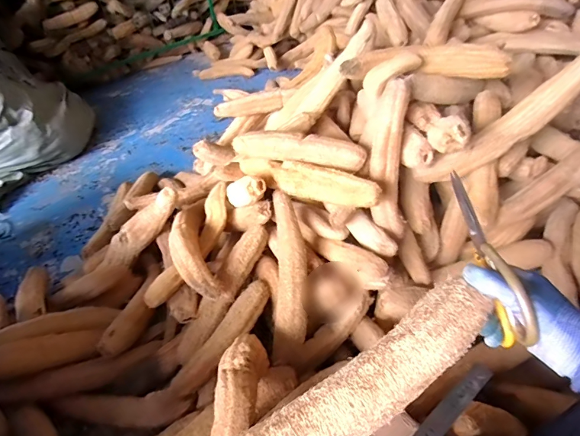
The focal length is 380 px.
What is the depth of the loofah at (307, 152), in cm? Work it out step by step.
Edges: (234, 139), (367, 157)
True span ≈ 31.7 cm
Span in pixels = √((367 − 234)² + (157 − 139)²) = 134 px
Depth = focal length × true span / span in pixels = 380 × 31.7 / 134 = 89.9 cm
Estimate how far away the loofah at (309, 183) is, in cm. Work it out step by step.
Edges: (240, 168), (380, 196)
True span ≈ 33.6 cm
Span in pixels = √((380 − 240)² + (196 − 168)²) = 143 px
Depth = focal length × true span / span in pixels = 380 × 33.6 / 143 = 89.3 cm
